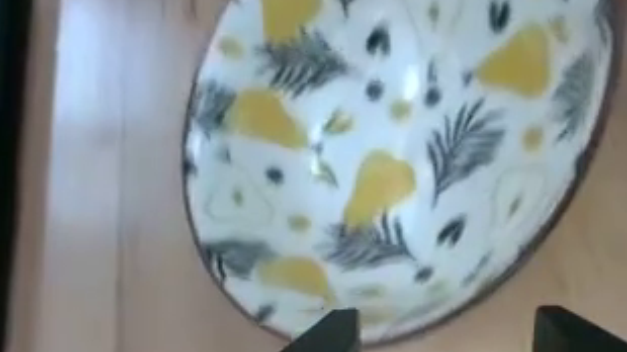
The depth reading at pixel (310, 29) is 20.0 centimeters.
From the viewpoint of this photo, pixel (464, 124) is 18.6 centimeters away.
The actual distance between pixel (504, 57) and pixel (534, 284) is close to 6.2 centimeters.
